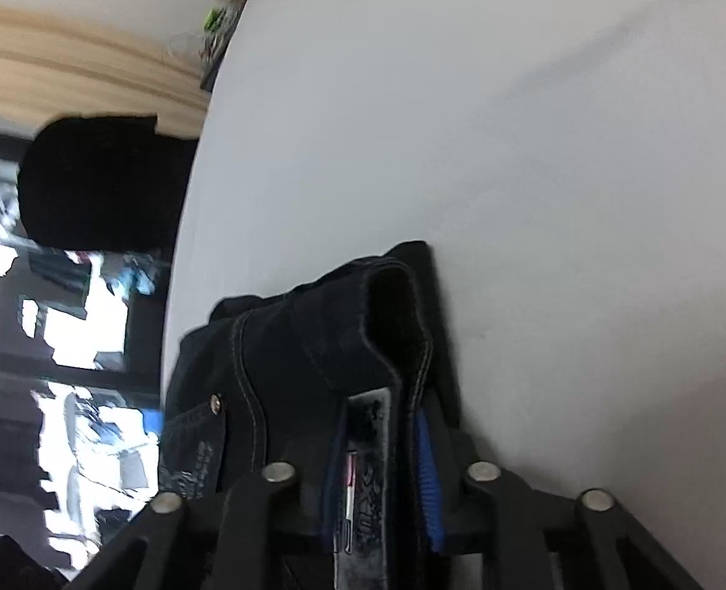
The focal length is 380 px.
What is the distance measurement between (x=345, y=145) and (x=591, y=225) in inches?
5.64

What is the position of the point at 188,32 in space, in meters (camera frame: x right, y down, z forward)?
(-0.881, -1.300, 1.413)

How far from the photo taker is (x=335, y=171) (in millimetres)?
197

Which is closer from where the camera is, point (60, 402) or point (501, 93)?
point (501, 93)

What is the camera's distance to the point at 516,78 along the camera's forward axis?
11.1 cm

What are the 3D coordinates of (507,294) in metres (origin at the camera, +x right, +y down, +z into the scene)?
(0.042, 0.000, 0.104)

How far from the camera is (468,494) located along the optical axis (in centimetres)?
7.5

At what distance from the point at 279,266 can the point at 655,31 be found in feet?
0.731

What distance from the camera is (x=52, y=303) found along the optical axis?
1.652m

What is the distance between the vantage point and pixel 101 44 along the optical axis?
1.138m

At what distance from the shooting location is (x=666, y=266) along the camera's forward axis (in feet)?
0.223

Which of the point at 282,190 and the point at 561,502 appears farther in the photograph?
the point at 282,190

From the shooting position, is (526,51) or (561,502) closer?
(561,502)

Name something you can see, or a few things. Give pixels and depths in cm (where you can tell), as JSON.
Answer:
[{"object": "pants", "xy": [289, 349]}, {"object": "white table", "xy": [567, 119], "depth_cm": 9.4}]

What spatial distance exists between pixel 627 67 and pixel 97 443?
2.520 m

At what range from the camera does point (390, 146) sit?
0.162 meters

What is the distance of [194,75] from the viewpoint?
150.6 centimetres

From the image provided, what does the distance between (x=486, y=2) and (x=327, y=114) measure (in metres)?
0.123
